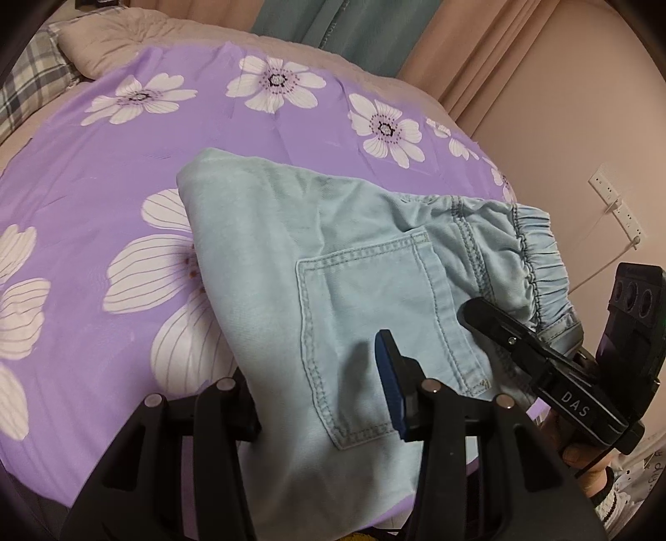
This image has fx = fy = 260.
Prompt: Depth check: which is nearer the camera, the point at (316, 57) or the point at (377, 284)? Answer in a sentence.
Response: The point at (377, 284) is nearer.

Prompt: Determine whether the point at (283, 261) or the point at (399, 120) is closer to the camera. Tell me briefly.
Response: Going with the point at (283, 261).

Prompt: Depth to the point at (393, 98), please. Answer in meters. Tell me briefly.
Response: 0.782 meters from the camera.

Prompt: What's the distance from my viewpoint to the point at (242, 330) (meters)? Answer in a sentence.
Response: It's roughly 0.088 meters from the lens.

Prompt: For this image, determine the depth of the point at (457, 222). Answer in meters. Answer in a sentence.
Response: Its depth is about 0.154 meters.

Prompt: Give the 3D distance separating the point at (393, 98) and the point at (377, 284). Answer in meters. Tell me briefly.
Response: About 0.943 meters apart.

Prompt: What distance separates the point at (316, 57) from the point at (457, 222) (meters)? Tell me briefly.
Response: ~1.072 meters

